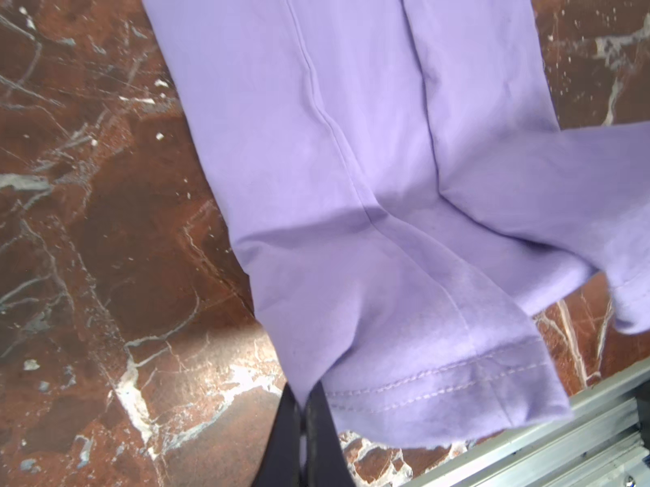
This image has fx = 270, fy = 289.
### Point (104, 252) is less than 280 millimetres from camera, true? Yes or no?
Yes.

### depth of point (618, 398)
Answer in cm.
Roughly 25.0 centimetres.

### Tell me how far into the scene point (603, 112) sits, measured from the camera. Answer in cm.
Roughly 23.0 centimetres.

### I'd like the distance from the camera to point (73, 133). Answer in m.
Roughly 0.126 metres.

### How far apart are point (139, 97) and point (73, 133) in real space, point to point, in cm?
Roughly 3.6 centimetres.

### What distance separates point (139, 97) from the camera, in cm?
Roughly 13.4 centimetres.

